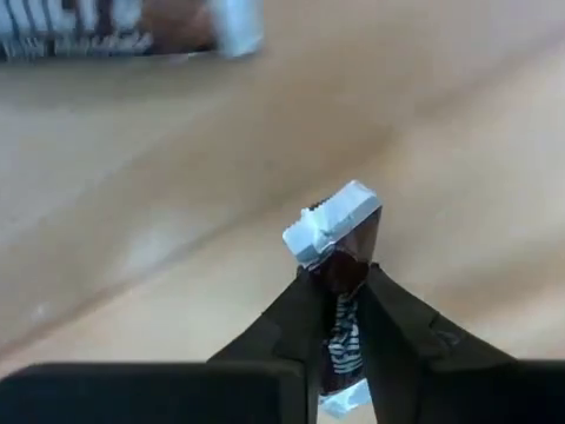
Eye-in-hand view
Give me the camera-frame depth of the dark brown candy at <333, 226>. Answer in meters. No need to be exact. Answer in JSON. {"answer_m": 0.09}
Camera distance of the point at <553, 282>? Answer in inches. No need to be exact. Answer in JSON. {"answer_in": 5}
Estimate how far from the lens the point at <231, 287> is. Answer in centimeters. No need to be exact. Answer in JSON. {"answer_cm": 13}
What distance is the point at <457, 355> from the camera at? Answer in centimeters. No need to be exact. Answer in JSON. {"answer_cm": 6}
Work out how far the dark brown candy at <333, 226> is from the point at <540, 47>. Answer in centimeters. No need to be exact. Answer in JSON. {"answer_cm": 8}
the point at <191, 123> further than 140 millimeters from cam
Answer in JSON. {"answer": false}
